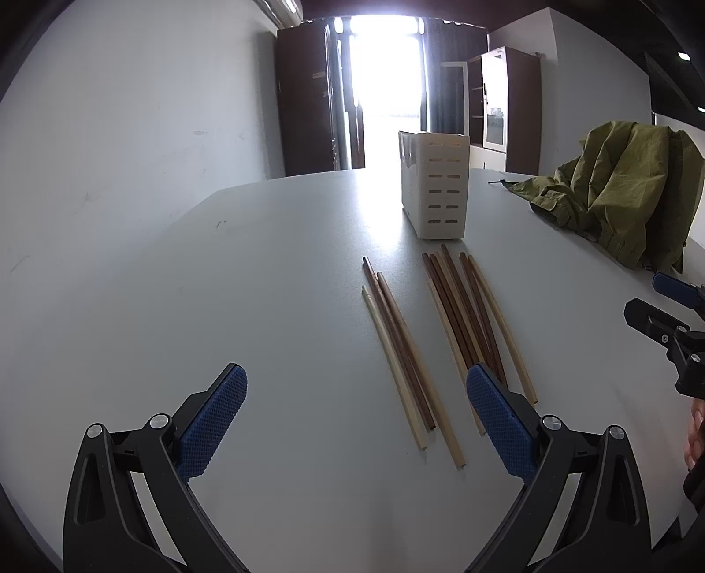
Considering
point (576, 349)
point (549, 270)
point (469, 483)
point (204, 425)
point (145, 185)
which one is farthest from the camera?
point (145, 185)

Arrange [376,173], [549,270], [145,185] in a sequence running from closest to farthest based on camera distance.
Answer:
[549,270] → [145,185] → [376,173]

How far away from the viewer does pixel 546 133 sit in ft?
5.416

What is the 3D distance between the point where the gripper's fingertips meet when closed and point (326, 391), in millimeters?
64

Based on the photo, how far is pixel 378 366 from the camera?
19.7cm

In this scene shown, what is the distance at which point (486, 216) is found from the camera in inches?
17.49

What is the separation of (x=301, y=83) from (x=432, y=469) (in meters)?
2.441

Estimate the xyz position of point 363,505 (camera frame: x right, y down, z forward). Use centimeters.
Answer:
(0.4, 11.4, 11.4)

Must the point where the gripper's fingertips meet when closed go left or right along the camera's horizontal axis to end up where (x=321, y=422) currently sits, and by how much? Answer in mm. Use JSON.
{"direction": "left", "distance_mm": 22}

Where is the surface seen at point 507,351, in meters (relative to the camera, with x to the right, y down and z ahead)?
(0.127, 0.047, 0.198)

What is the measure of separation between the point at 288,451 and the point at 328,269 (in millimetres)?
212

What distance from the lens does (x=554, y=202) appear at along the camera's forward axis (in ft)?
1.454

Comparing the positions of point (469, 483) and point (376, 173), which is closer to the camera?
point (469, 483)

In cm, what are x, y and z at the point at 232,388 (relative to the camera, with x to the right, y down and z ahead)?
(-4.6, 3.5, 9.0)

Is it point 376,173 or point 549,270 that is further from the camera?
point 376,173

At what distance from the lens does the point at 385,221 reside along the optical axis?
437 millimetres

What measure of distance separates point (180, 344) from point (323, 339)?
143mm

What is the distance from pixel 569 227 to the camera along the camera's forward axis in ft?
1.379

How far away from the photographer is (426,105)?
8.247 feet

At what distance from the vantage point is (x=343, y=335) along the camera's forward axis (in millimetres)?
224

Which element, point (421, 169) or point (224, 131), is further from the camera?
point (224, 131)

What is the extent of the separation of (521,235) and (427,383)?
33.1 centimetres

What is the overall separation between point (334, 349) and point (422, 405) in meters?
0.083

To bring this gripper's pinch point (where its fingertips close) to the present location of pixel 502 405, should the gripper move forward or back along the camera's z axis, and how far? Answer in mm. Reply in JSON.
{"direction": "back", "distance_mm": 57}

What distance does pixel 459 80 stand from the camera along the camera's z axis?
2.166m

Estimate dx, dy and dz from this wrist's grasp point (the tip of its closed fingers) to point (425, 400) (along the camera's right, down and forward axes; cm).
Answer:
(4.8, 3.8, 4.2)

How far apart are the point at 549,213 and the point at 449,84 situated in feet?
9.615
